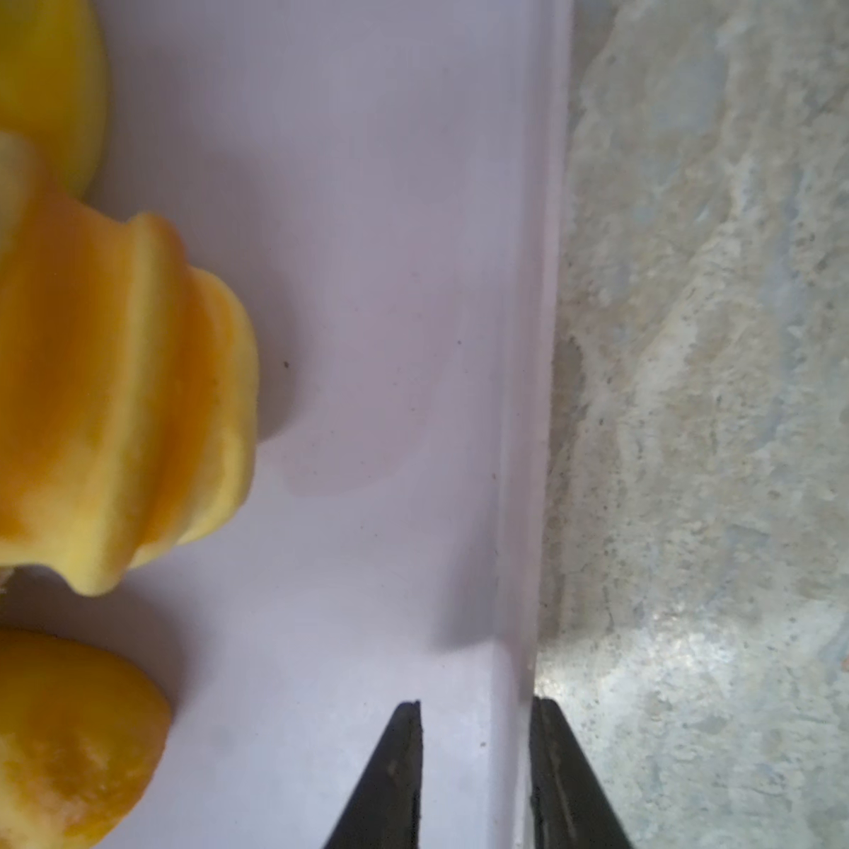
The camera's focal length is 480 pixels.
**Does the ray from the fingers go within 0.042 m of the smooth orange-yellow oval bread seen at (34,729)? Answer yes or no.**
No.

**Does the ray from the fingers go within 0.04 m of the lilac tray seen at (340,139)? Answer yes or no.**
No.

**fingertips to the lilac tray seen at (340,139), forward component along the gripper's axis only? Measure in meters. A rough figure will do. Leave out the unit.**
0.05

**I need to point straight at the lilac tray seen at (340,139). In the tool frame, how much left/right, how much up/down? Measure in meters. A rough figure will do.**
0.02 to the left, 0.10 up

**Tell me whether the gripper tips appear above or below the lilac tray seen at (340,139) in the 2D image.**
Below.

